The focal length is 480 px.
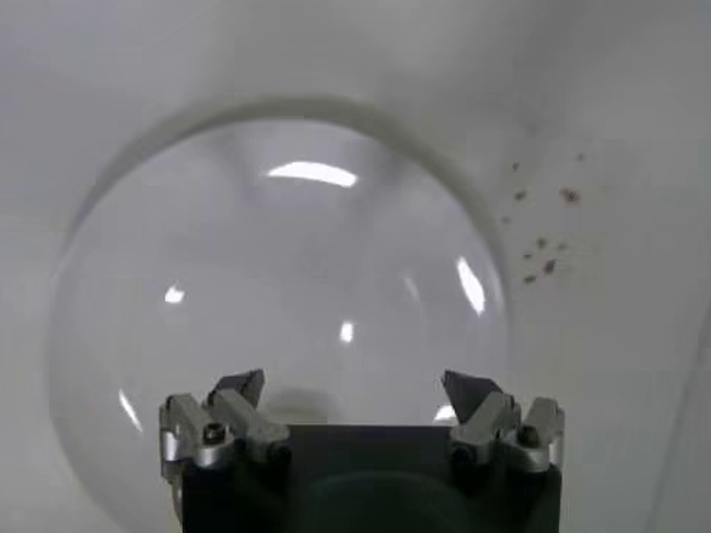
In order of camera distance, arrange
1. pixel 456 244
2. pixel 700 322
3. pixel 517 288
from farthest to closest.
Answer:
1. pixel 700 322
2. pixel 517 288
3. pixel 456 244

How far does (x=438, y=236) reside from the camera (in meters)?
0.342

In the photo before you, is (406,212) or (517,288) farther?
(517,288)

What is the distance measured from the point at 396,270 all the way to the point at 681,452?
0.300 meters

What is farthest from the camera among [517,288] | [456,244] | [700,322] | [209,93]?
[700,322]

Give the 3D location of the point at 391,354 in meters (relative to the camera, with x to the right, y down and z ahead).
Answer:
(0.027, 0.066, 0.359)

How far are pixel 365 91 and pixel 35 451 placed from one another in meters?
0.345

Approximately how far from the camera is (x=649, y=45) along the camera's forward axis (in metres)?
0.370

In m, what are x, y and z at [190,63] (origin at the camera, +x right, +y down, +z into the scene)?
(-0.110, -0.135, 0.309)

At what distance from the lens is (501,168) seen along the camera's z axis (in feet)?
1.182

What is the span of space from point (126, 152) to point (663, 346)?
447 mm

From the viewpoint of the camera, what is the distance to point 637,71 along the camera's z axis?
0.371 meters

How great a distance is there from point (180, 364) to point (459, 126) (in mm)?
264

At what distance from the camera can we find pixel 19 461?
0.321 meters

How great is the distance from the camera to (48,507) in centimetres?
32.9

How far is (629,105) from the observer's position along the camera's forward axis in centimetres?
37.3

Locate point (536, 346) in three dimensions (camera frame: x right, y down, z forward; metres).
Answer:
(0.144, 0.064, 0.386)

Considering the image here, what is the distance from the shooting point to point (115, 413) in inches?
12.62

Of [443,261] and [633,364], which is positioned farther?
[633,364]

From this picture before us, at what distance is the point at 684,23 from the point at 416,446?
39.9cm

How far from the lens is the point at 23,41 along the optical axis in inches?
11.37

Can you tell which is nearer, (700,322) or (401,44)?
(401,44)

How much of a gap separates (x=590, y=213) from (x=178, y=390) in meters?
0.339
